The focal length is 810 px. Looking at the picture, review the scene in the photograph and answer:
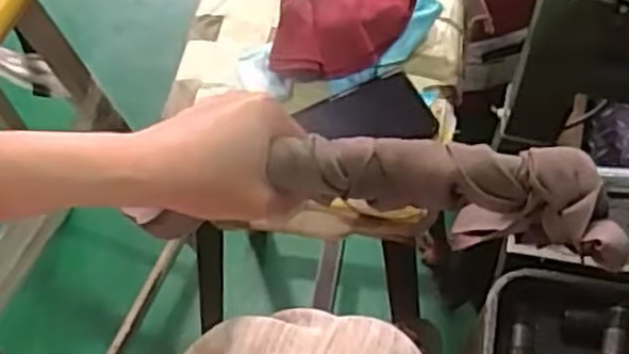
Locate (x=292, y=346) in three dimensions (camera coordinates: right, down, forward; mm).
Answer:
(-10, 77, 364)

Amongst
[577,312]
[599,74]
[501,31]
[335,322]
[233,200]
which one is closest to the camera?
[335,322]

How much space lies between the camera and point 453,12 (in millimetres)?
759

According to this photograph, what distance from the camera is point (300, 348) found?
361mm

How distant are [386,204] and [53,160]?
168mm

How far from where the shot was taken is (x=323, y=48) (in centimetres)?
68.8

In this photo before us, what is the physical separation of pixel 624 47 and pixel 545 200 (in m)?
0.42

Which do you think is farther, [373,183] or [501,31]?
[501,31]

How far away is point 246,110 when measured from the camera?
42.8cm

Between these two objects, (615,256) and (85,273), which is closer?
(615,256)

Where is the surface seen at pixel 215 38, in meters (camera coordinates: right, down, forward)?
(-0.092, -0.128, 0.759)

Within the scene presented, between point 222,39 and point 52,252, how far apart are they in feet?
2.60

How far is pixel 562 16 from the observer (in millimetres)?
750

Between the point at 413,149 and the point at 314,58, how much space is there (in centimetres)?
29.4

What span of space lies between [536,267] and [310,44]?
0.26 metres

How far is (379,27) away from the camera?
0.71 meters

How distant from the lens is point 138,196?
0.40 m

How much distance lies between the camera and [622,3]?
72.4 cm

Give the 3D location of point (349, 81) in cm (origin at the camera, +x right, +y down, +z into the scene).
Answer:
(3.1, -8.4, 71.4)

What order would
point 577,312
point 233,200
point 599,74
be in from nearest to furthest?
1. point 233,200
2. point 577,312
3. point 599,74

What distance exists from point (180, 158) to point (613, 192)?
0.722ft

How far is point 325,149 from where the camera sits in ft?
1.39

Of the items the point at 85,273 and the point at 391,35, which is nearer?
the point at 391,35
